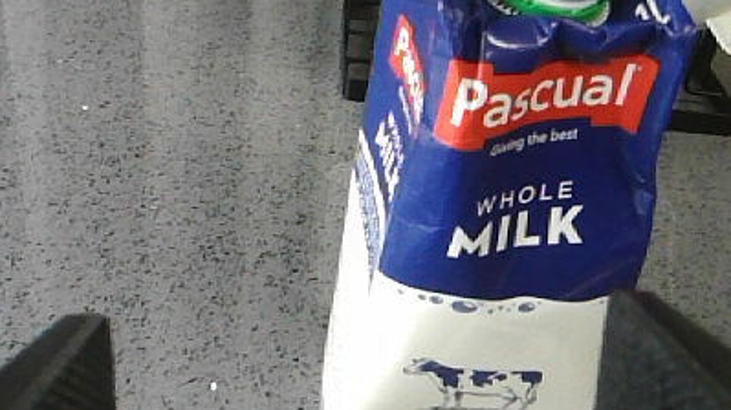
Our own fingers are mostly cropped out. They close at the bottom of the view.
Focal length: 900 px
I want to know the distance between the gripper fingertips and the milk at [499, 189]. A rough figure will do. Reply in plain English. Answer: 0.10 metres, roughly.
